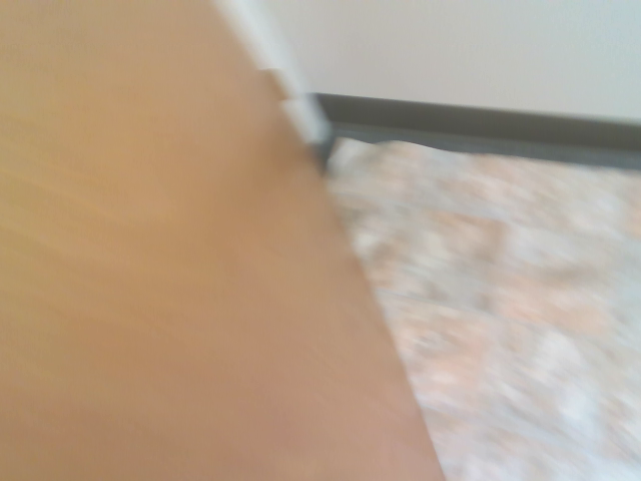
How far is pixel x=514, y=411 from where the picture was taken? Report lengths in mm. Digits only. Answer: 1163
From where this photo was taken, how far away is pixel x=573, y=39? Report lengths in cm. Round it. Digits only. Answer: 109
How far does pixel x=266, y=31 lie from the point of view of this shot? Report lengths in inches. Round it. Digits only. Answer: 52
